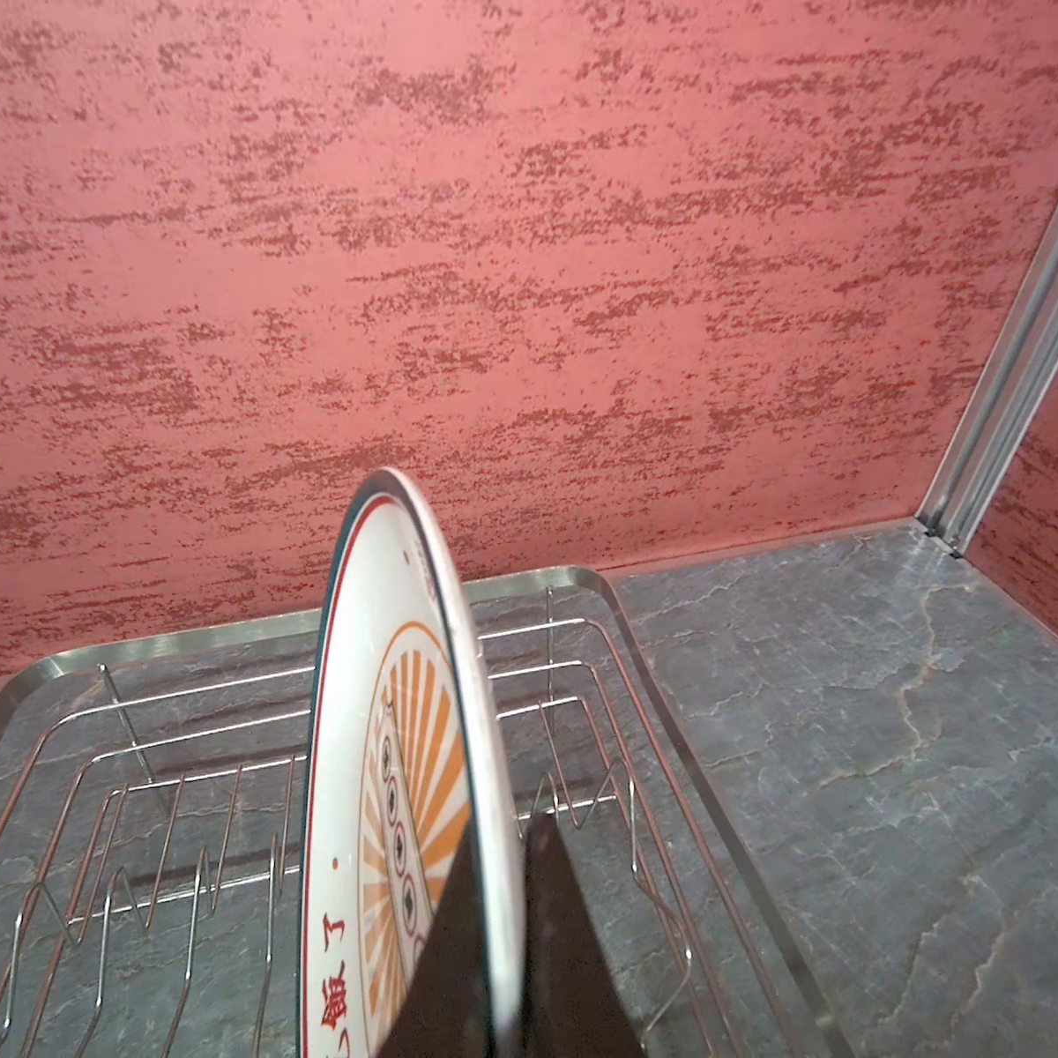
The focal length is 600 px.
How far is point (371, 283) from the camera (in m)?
0.349
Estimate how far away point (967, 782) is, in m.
0.351
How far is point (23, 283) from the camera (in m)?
0.313
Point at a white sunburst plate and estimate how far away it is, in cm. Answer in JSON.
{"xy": [407, 751], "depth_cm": 14.9}
